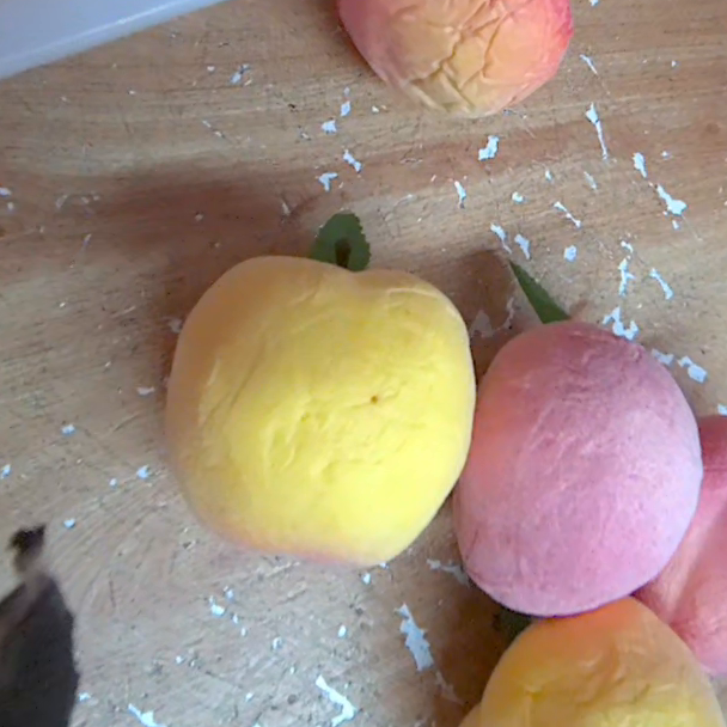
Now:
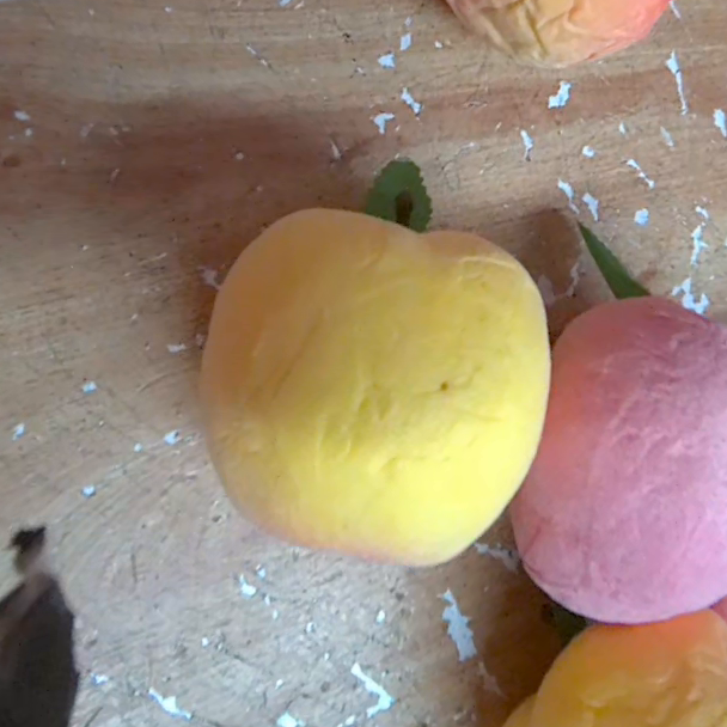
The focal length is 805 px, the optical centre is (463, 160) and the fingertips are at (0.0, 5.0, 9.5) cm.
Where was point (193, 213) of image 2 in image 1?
[158, 269]
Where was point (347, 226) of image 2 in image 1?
[287, 268]
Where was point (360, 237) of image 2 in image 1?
[298, 276]
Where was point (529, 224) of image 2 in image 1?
[465, 264]
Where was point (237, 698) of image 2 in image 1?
[210, 712]
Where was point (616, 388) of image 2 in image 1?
[535, 399]
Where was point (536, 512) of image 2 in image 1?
[473, 517]
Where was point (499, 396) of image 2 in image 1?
[423, 406]
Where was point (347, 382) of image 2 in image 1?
[289, 400]
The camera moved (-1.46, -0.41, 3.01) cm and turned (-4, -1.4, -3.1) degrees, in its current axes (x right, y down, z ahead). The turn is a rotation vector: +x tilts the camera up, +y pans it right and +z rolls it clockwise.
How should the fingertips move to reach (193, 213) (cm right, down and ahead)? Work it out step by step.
In image 1: (158, 269)
Lens distortion: small, but non-square pixels can throw off triangulation
Estimated depth ≈ 20.7 cm
Right of the camera = (x - centre x) × depth / focal length = (193 - 463) × 20.7 / 805 = -6.9 cm
Down from the camera = (y - centre y) × depth / focal length = (213 - 160) × 20.7 / 805 = 1.4 cm
From the fingertips = (right, down, depth) - fingertips = (-6.9, 1.4, 20.7) - (0.0, 5.0, 9.5) = (-6.9, -3.6, 11.2) cm
Would closing now pinch that exact spot? no
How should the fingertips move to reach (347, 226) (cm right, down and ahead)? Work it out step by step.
In image 1: (287, 268)
Lens distortion: small
Without the rotation = (287, 268) rotated by (4, 1.4, 3.1) degrees = (305, 202)
Parallax in x = 305 - 347 = -42 px
Pixels from centre = 305 - 463 = -158 px
Depth = (focal length × move right - pixels from centre × move ahead) / parallax = (805 × (-1.46) - (-158) × 3.01) / (-42) = (-1175.3 - (-475.58)) / (-42) = -699.72 / (-42) = 16.7 cm
Right of the camera = (x - centre x) × depth / focal length = (347 - 463) × 16.7 / 805 = -2.4 cm
Down from the camera = (y - centre y) × depth / focal length = (226 - 160) × 16.7 / 805 = 1.4 cm
From the fingertips = (right, down, depth) - fingertips = (-2.4, 1.4, 16.7) - (0.0, 5.0, 9.5) = (-2.4, -3.6, 7.2) cm
Would closing now pinch that exact spot? no
